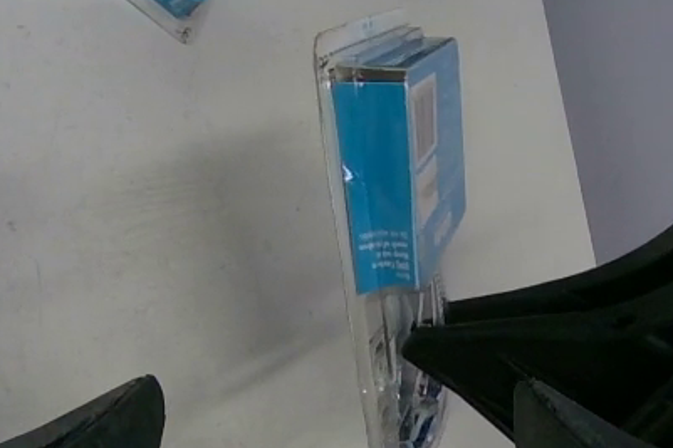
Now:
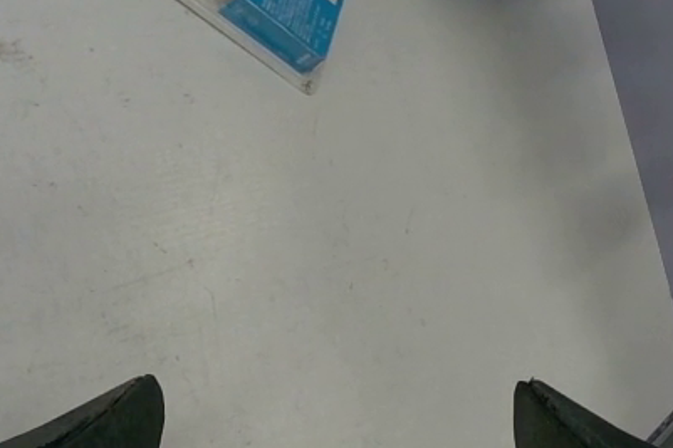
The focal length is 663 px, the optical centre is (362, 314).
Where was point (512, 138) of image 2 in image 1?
hidden
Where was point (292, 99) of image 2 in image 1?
[163, 46]
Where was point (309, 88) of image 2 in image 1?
[186, 35]
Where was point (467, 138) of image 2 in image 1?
hidden
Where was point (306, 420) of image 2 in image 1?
hidden
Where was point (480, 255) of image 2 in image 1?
hidden
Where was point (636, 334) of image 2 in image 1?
hidden
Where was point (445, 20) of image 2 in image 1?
out of view
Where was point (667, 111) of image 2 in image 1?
[610, 105]
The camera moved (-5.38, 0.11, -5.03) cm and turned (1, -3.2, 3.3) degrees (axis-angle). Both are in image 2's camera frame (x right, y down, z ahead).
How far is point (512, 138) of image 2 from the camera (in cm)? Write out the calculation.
Same point in image 1: hidden, so can't triangulate
Estimated depth ~ 58.6 cm
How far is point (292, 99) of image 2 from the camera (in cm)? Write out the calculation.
Same point in image 1: (163, 46)
Lens distortion: small
Without the rotation = (163, 46) rotated by (-1, 3.2, -3.3) degrees = (190, 74)
Parallax in x = 190 - 292 = -102 px
Pixels from centre = 190 - 362 = -172 px
Depth = (focal length * move right - pixels from centre * move ahead) / parallax = (663 * (-5.38) - (-172) * (-5.03)) / (-102) = (-3566.94 - 865.16) / (-102) = -4432.1 / (-102) = 43.5 cm
